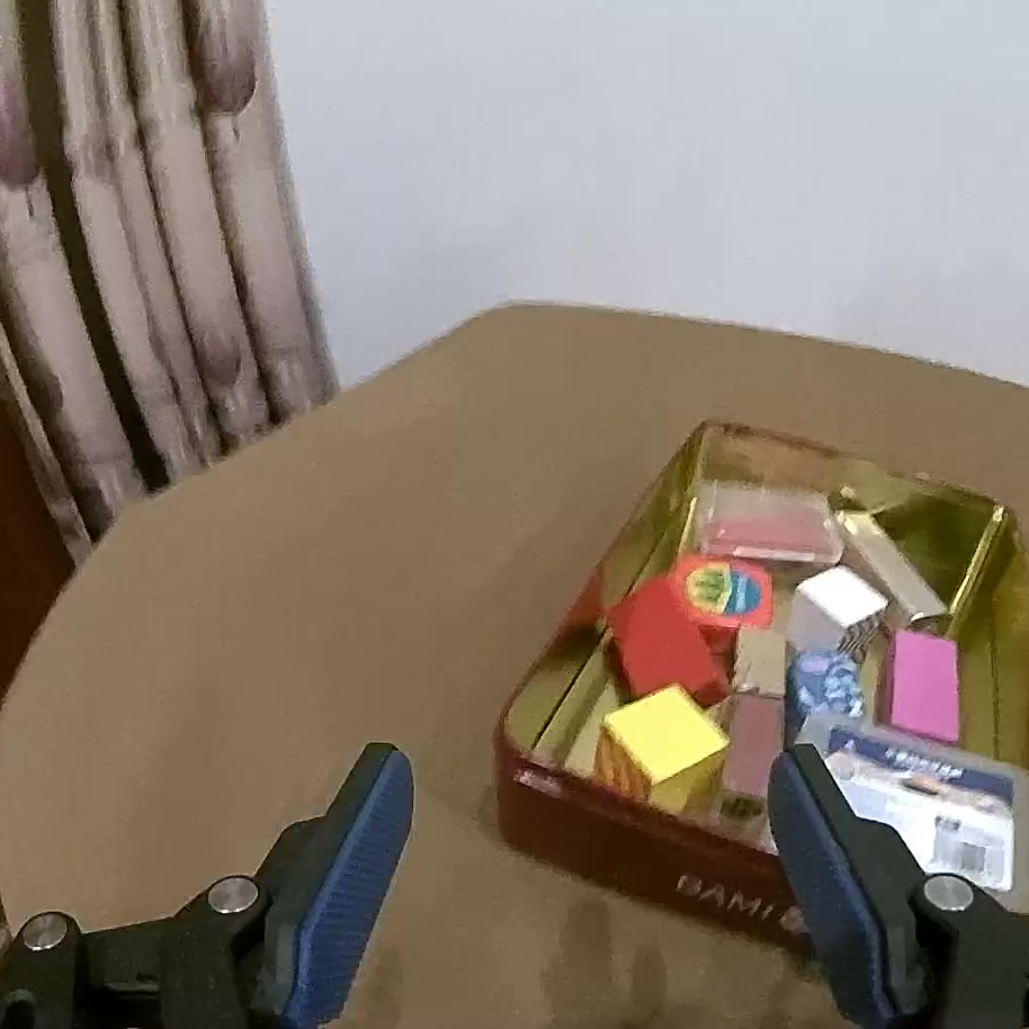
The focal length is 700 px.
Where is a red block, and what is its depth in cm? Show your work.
Pixel: (662, 649)
Edge pixels: (622, 674), (700, 631)
Span in pixels = sqrt((700 - 622)**2 + (674 - 631)**2) = 89 px
Actual span ~ 3.4 cm
Depth = focal length * actual span / span in pixels = 700 * 3.4 / 89 = 26.7 cm
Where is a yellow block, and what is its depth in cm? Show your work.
Pixel: (662, 750)
Edge pixels: (603, 721), (720, 767)
Span in pixels = sqrt((720 - 603)**2 + (767 - 721)**2) = 126 px
Actual span ~ 4.1 cm
Depth = focal length * actual span / span in pixels = 700 * 4.1 / 126 = 22.8 cm
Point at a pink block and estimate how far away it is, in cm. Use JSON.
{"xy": [924, 664], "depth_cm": 27.2}
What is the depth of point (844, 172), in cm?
53.1
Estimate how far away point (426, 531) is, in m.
0.371
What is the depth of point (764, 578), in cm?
30.8
